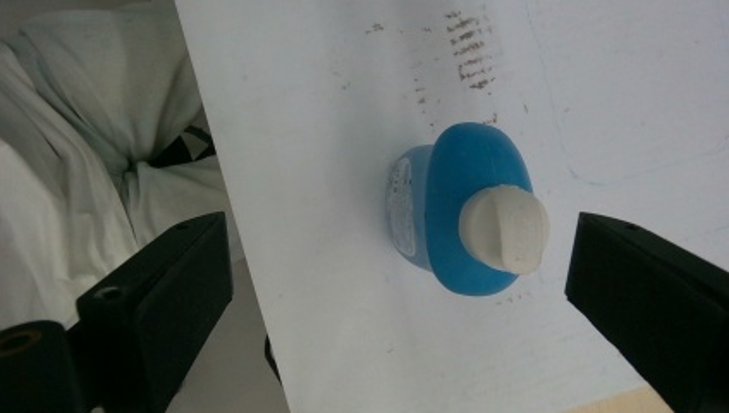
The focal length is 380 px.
Query: Relative to the camera, what is the 3D location of the bottle? Give three values in cm along the axes x right, y down, z forward.
Result: [4.0, 0.3, 14.7]
